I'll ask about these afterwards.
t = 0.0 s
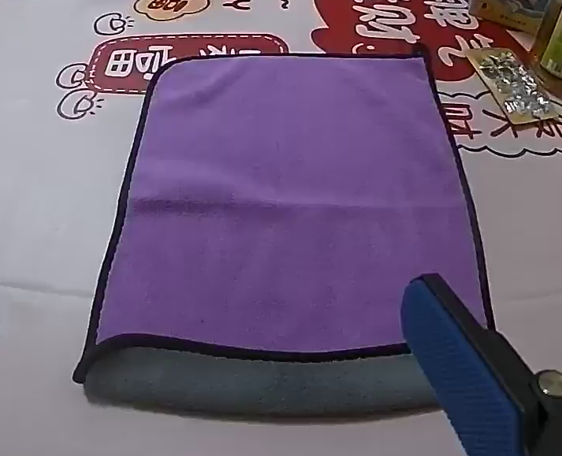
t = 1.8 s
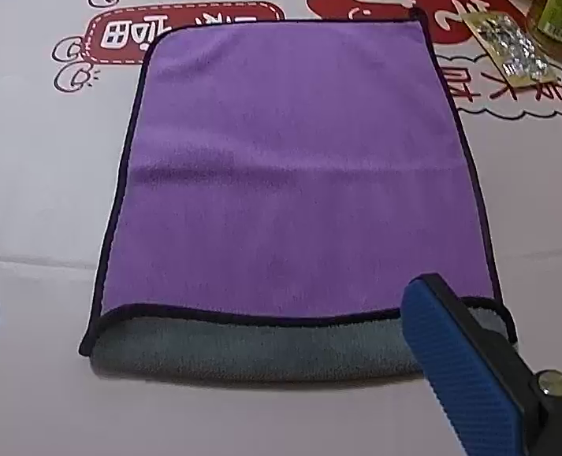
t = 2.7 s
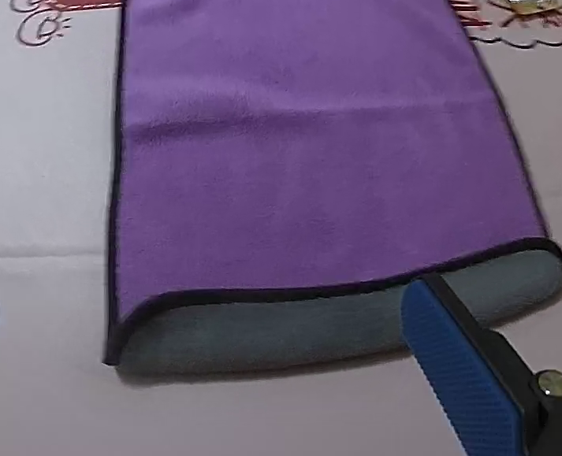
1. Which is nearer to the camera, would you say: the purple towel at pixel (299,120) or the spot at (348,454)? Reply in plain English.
The spot at (348,454) sits closer.
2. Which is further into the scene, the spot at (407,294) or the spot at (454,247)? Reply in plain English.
The spot at (454,247) sits farther back.
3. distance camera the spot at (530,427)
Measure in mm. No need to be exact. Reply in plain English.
Estimated at 71 millimeters.
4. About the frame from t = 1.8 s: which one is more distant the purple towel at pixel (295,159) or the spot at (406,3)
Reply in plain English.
That's the spot at (406,3).
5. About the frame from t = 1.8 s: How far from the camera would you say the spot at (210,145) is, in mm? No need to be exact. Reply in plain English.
Close to 385 millimeters.
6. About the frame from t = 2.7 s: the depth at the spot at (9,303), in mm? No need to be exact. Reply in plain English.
That's 261 millimeters.
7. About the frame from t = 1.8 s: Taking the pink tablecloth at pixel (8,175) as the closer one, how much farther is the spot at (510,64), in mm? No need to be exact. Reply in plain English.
The gap is 77 millimeters.
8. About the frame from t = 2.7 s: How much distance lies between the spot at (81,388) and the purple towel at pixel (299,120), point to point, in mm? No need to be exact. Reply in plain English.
Around 220 millimeters.
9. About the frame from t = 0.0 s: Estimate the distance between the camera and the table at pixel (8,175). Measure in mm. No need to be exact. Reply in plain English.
Depth: 388 millimeters.
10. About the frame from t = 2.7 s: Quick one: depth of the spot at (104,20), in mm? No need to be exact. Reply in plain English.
Depth: 347 millimeters.
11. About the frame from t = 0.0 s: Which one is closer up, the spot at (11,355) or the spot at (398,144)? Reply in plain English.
It looks like the spot at (11,355) is nearer.
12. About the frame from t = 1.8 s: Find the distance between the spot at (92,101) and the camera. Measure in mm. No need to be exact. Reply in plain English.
The depth is 412 millimeters.
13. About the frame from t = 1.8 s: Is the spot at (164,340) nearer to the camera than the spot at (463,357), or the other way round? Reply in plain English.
That would be the spot at (463,357).
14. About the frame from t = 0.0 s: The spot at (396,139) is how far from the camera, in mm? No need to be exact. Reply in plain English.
That's 428 millimeters.
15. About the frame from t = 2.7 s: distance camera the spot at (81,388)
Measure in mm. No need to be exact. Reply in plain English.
Around 251 millimeters.
